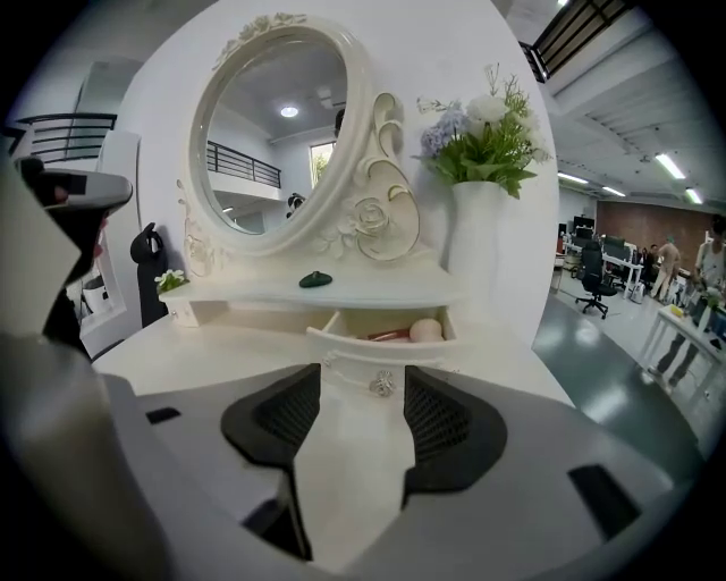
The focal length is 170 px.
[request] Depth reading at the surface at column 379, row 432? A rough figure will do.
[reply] Looks like 13 centimetres.
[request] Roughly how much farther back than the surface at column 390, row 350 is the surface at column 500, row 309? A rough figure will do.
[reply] The gap is 11 centimetres.
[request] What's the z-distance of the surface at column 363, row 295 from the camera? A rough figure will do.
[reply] I'd estimate 21 centimetres.
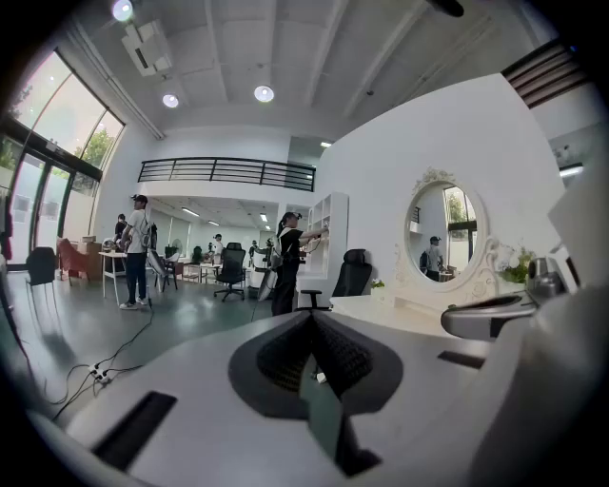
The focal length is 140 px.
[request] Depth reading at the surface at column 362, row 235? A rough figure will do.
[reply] Looks like 149 centimetres.
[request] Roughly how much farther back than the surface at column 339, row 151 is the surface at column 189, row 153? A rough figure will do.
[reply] The gap is 102 centimetres.
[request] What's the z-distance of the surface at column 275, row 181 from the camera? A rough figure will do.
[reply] I'd estimate 384 centimetres.
